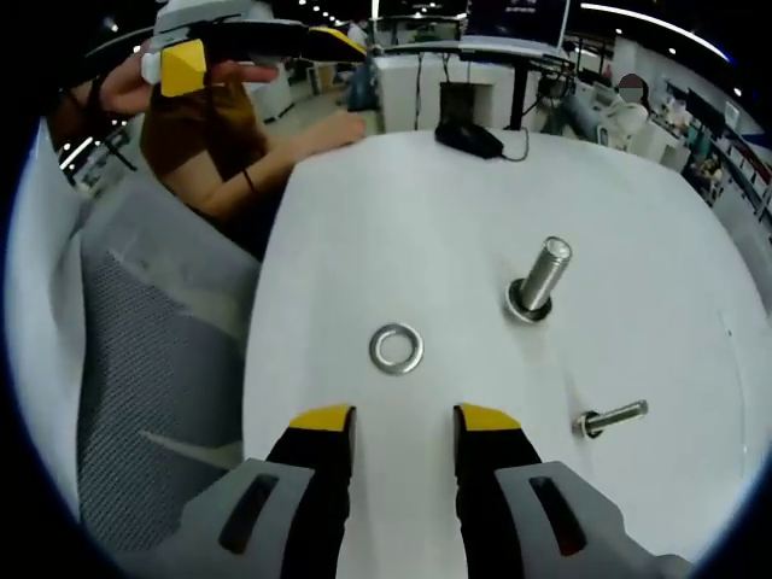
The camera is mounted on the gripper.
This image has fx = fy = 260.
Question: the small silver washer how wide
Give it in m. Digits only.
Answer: 0.035

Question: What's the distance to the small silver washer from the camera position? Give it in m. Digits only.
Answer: 0.159

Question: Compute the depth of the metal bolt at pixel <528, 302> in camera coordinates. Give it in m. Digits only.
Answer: 0.155

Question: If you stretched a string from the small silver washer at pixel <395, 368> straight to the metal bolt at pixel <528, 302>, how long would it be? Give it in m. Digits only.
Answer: 0.099

